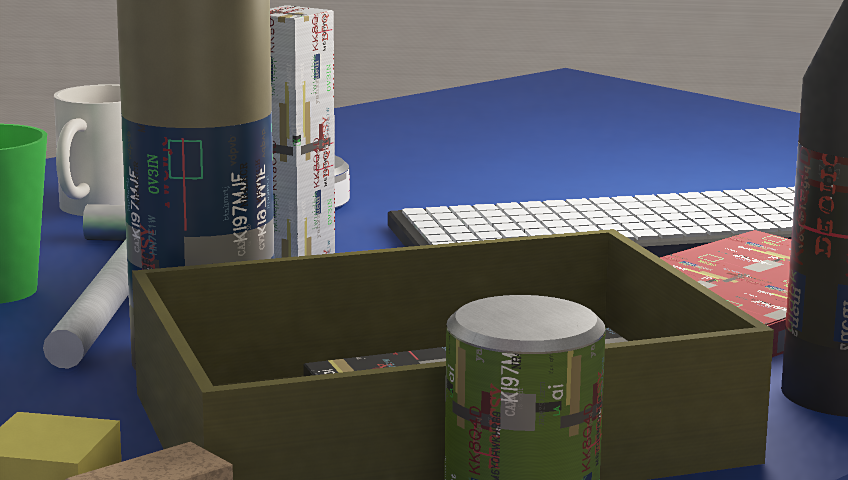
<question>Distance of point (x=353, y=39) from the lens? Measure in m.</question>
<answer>Estimated at 4.023 m.</answer>
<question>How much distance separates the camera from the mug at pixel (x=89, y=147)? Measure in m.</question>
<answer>I'd say 1.370 m.</answer>
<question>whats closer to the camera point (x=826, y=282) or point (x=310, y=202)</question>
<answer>Going with point (x=826, y=282).</answer>
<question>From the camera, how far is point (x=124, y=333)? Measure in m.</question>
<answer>Roughly 1.120 m from the viewpoint.</answer>
